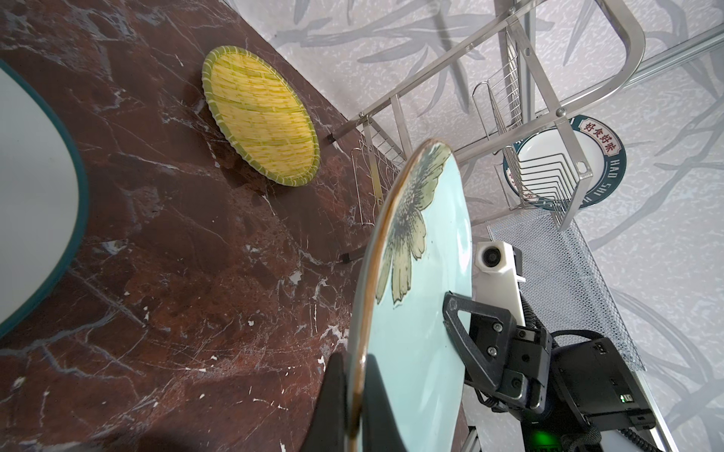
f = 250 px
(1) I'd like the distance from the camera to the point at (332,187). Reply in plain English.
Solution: The estimated depth of the point at (332,187) from the camera is 0.456 m.
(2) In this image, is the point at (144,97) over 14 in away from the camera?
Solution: nope
